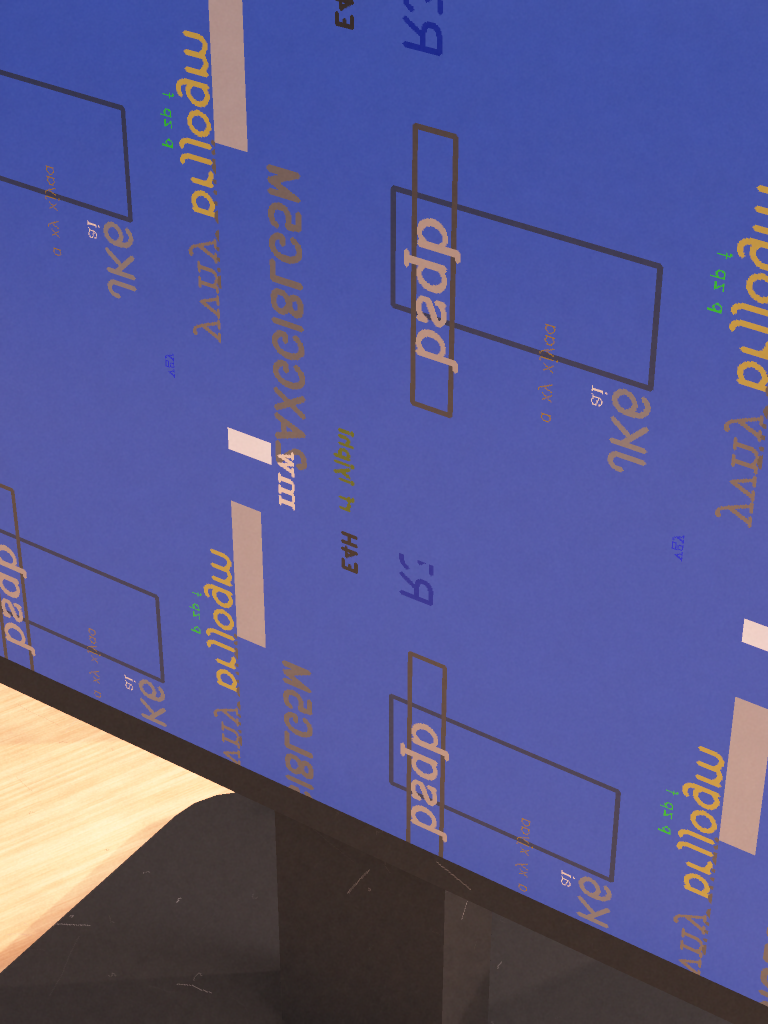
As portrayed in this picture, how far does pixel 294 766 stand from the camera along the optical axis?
1.874ft

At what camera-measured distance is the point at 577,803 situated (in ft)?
1.698

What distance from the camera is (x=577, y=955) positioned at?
0.669 meters

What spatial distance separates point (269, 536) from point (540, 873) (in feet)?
0.344

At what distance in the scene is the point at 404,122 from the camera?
1.480 feet

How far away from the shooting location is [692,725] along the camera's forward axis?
1.591ft

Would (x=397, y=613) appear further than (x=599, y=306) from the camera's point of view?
Yes

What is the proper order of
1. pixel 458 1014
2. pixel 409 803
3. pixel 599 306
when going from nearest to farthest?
1. pixel 599 306
2. pixel 409 803
3. pixel 458 1014

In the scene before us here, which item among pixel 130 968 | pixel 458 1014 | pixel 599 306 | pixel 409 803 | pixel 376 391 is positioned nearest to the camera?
pixel 599 306

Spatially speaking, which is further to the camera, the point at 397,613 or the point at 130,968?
the point at 130,968

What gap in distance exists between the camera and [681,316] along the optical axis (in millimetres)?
435

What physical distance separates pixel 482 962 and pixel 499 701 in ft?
0.420

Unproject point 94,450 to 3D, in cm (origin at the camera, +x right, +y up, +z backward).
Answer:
(-7.3, 1.5, -55.7)

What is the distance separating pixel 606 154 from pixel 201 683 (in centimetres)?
20.9

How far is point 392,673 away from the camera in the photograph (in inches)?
20.98

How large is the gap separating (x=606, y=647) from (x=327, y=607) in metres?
0.078

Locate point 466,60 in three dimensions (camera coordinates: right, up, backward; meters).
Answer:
(0.016, 0.089, -0.435)

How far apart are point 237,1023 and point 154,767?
131 millimetres

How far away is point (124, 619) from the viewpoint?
0.583 m

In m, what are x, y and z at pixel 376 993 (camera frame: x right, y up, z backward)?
(-0.002, -0.134, -0.615)

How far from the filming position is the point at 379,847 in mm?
568

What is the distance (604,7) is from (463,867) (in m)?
0.232
